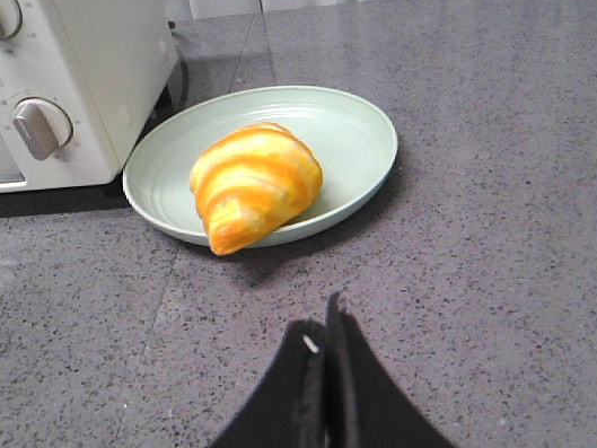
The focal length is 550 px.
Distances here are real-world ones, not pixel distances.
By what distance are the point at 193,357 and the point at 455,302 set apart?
143 mm

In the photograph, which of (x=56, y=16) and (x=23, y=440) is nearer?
(x=23, y=440)

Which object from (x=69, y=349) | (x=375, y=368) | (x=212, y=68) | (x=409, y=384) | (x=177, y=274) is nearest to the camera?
(x=375, y=368)

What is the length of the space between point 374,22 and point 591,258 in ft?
1.395

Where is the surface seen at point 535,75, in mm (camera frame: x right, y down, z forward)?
(212, -133, 493)

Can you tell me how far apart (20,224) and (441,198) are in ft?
0.991

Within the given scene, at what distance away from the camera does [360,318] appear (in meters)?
0.303

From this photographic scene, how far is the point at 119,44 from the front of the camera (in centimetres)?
40.3

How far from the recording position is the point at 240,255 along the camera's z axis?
1.165 feet

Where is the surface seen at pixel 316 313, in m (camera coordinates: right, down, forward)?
(0.010, 0.050, 0.310)

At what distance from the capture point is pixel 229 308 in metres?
0.321

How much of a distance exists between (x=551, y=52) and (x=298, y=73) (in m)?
0.244

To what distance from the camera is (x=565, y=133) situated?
41.4cm

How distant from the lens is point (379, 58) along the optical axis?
563 millimetres

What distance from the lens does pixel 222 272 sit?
34.5cm

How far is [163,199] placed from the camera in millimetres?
402

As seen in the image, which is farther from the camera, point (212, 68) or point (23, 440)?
point (212, 68)

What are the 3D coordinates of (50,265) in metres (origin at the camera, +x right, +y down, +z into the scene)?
(-0.163, 0.027, 0.372)

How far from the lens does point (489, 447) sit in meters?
0.239

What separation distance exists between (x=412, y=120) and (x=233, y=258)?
20.4cm

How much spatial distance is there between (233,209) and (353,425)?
23.3 centimetres

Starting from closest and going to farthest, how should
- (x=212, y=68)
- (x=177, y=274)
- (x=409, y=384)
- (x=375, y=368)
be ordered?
(x=375, y=368)
(x=409, y=384)
(x=177, y=274)
(x=212, y=68)

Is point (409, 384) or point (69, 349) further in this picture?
point (69, 349)
